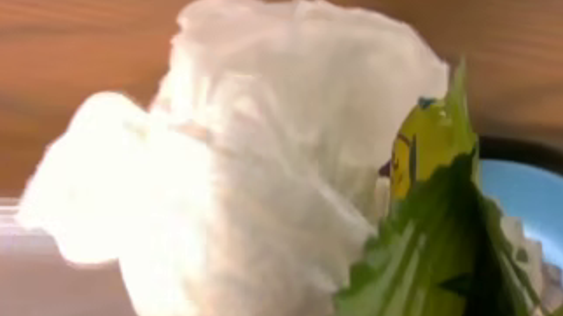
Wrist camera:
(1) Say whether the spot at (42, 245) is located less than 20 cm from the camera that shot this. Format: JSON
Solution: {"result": false}
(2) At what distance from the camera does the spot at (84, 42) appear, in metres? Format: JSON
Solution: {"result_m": 0.408}
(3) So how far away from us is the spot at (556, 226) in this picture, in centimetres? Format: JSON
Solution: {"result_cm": 30.1}
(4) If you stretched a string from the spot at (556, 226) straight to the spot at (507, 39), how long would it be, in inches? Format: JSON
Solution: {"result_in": 5.4}
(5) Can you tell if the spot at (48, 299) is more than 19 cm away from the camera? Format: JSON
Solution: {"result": true}
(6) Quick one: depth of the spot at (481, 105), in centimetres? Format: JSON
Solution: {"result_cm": 35.7}
